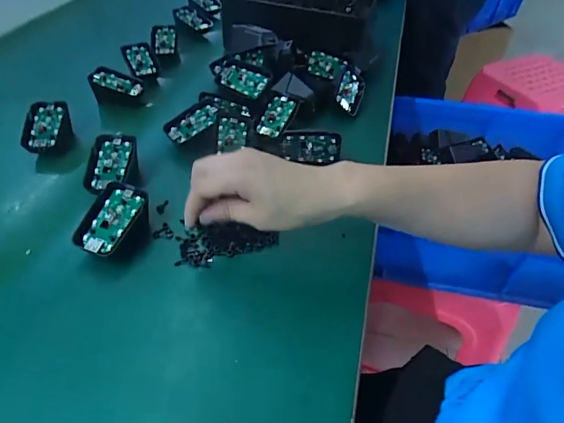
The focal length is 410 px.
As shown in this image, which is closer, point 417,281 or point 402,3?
point 417,281

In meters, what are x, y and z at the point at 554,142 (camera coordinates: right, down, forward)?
(0.535, -0.135, 0.806)

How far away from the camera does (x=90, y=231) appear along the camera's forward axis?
1.188ft

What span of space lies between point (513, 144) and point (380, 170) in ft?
2.059

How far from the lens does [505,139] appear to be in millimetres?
824

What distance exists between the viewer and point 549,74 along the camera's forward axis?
1188mm

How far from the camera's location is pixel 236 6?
639mm

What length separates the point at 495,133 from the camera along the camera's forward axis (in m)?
0.822

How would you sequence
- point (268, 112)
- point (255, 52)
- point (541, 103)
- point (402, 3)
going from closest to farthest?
1. point (268, 112)
2. point (255, 52)
3. point (402, 3)
4. point (541, 103)

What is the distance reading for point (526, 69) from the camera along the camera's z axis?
1207 mm

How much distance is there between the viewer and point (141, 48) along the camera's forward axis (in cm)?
62.5

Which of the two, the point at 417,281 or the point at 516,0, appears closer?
the point at 417,281

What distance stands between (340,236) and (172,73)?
0.427 meters

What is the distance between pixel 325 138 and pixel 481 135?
0.506 meters

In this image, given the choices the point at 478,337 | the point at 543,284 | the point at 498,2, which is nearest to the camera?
the point at 543,284

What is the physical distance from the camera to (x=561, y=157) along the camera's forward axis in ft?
1.056

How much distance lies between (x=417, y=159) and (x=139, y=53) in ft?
1.800

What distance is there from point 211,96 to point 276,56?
0.425ft

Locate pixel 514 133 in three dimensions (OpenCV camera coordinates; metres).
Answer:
(0.464, -0.155, 0.820)

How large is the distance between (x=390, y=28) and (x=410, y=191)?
785 millimetres

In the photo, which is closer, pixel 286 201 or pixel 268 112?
pixel 286 201

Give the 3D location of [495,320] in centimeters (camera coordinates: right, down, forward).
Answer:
(35.2, 17.9, 67.7)

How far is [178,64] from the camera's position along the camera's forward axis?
0.700 metres
